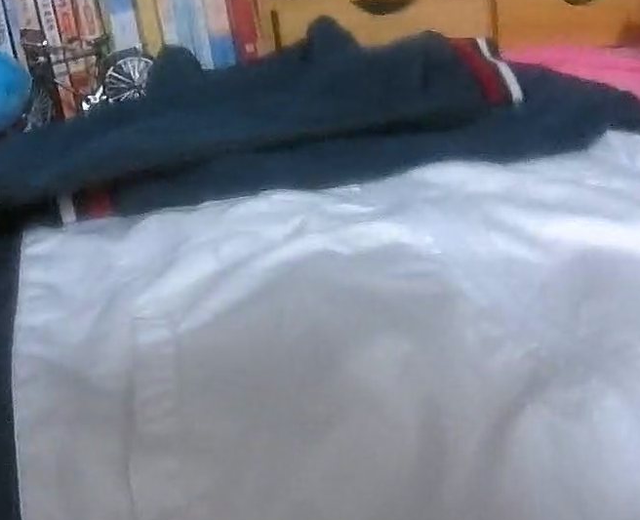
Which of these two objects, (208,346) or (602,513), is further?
(208,346)

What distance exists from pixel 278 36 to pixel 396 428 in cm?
55.5

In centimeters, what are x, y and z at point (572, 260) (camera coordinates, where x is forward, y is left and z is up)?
(30.0, -10.8, 0.3)

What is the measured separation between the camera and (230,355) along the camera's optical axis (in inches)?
9.46

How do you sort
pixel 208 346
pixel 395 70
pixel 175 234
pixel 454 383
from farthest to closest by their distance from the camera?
pixel 395 70
pixel 175 234
pixel 208 346
pixel 454 383

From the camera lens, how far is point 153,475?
0.187 m

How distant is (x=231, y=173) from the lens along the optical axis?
400 mm

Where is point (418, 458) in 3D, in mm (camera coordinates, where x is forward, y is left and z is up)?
(184, -26, -51)

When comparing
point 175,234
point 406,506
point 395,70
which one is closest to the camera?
point 406,506

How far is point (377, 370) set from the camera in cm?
22.1

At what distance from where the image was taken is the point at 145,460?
193 millimetres

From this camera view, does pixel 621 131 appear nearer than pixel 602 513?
No

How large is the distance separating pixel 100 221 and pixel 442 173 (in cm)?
18.7

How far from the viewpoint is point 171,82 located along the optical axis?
1.896 feet

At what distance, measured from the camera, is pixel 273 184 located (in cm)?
39.5

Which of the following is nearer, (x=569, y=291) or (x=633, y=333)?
(x=633, y=333)

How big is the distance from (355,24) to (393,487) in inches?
23.47

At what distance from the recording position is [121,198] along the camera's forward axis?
0.396 metres

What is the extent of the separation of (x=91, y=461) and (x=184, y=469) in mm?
30

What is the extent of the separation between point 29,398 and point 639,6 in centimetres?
80.5

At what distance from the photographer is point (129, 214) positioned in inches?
15.30

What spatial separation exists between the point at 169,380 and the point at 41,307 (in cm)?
9.7

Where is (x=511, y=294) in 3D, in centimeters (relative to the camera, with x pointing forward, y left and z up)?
(27.7, -7.4, -1.2)
